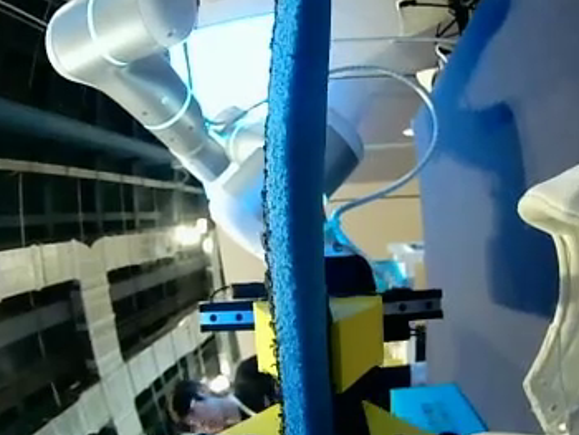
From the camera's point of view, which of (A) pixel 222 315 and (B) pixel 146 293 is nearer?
(A) pixel 222 315

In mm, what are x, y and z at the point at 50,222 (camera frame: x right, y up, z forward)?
(-3036, 60, 3699)

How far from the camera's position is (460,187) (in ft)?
1.910

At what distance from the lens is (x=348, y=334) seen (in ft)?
0.328

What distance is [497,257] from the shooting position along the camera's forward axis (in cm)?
42.8

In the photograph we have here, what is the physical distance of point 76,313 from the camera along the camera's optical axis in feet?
12.747

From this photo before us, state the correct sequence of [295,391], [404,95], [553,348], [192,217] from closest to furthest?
[295,391] → [553,348] → [404,95] → [192,217]

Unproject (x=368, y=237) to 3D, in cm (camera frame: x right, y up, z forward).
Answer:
(51.8, -12.7, 227.7)

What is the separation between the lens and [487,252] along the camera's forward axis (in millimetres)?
464

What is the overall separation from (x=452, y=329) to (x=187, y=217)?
6331mm

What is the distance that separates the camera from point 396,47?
1967 millimetres

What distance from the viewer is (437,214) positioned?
2.513 ft

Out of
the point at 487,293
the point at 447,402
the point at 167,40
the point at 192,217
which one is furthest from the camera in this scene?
the point at 192,217

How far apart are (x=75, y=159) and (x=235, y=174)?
4.850 metres

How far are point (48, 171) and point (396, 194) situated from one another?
4.104 meters

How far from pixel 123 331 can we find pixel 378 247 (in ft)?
13.362

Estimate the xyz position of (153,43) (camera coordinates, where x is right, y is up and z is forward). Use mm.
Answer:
(-160, 204, 349)

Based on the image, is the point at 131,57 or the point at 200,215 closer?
the point at 131,57

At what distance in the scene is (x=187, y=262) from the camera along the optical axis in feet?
20.896

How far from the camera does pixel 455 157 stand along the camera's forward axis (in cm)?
59.5

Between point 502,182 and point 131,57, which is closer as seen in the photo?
point 131,57

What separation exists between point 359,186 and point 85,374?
4.155 meters

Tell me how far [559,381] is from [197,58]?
1.910 m
